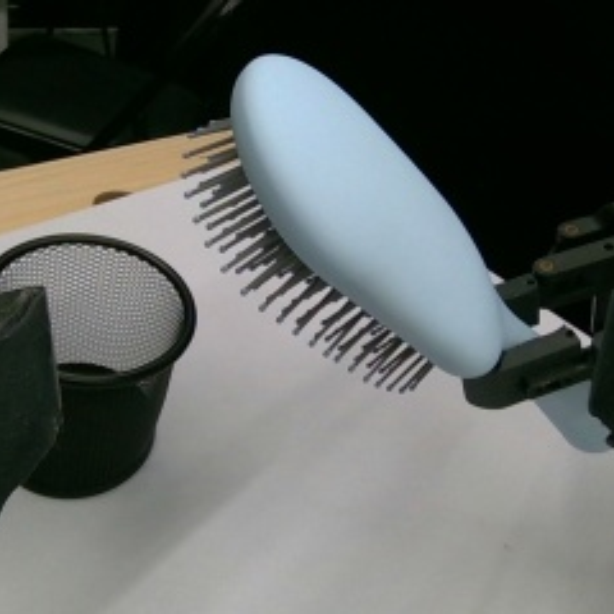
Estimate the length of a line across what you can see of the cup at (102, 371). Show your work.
Actual size ~ 12.5 cm
Edge pixels: (67, 233), (130, 476)
Size in the image = sqrt((130 - 67)**2 + (476 - 233)**2) = 251 px
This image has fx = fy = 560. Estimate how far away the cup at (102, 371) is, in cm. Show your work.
Depth = focal length * actual size / size in the image = 560 * 12.5 / 251 = 27.9 cm
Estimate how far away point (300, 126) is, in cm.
15.6
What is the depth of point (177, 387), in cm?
34.2
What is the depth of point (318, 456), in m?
0.337
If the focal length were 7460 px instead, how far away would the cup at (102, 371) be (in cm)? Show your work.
Depth = focal length * actual size / size in the image = 7460 * 12.5 / 251 = 371.5 cm
